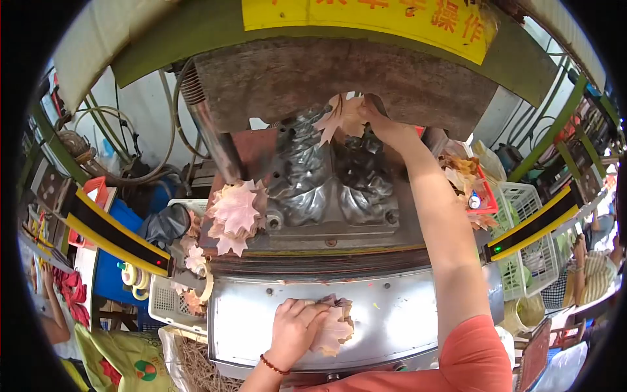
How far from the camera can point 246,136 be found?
43.7cm

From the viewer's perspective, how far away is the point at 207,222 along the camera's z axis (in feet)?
1.065

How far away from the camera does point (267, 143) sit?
42.8 cm

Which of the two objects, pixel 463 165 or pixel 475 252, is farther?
pixel 463 165

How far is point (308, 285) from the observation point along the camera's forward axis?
0.388 m

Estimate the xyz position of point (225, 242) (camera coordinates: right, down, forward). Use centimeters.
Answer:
(-17.2, 7.1, 31.2)

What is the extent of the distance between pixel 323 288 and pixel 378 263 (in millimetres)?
127

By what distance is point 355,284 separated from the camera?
0.411 meters

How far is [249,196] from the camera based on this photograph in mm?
320

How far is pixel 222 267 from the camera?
1.138ft

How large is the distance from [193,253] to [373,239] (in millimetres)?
611

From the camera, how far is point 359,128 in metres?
0.352

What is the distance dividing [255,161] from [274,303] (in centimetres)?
30.1

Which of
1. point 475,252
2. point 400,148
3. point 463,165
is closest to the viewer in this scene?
point 475,252

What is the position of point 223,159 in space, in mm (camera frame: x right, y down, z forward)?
(-180, -73, 319)

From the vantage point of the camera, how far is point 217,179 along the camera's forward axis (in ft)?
1.206

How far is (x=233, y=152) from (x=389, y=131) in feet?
0.861

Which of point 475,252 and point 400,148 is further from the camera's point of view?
point 400,148

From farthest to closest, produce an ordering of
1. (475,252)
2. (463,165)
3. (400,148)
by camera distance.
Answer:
(463,165) > (400,148) > (475,252)

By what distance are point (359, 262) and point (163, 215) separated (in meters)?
0.707

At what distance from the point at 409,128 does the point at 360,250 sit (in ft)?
0.707

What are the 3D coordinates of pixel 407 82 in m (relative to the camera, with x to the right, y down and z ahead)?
(0.050, -0.072, 0.099)
